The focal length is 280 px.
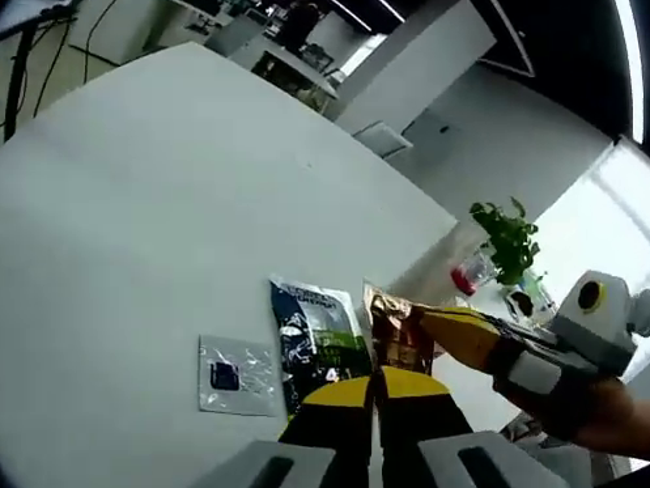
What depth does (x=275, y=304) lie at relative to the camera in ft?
0.901

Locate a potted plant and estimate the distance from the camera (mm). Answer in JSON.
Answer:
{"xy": [508, 232], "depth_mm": 898}

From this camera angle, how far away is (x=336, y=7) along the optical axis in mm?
4336

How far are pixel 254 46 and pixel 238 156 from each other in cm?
197.7

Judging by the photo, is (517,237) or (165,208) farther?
(517,237)

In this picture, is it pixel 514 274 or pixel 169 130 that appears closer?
pixel 169 130

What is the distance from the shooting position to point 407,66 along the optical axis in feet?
7.891

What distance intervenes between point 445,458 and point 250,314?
0.751ft

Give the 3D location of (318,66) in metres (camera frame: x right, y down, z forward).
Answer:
(-0.188, -2.583, 3.447)

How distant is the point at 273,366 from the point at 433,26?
3196 millimetres

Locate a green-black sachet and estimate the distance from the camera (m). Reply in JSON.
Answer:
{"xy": [319, 330], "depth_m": 0.285}

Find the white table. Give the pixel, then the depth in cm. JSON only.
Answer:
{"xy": [139, 192], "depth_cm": 24.8}

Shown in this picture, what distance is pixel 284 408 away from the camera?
0.657 ft

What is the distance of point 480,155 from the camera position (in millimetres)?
2704

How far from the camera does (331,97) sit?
2.283 metres

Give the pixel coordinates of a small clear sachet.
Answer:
(233,376)

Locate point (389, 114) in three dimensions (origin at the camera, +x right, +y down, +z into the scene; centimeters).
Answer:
(68.6, -147.2, 283.1)

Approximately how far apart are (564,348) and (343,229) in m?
0.399

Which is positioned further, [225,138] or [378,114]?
[378,114]

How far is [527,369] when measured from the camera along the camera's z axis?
0.117 meters

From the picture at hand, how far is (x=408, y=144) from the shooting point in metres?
1.409

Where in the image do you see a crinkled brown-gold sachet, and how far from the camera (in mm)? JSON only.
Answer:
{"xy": [395, 329], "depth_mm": 154}
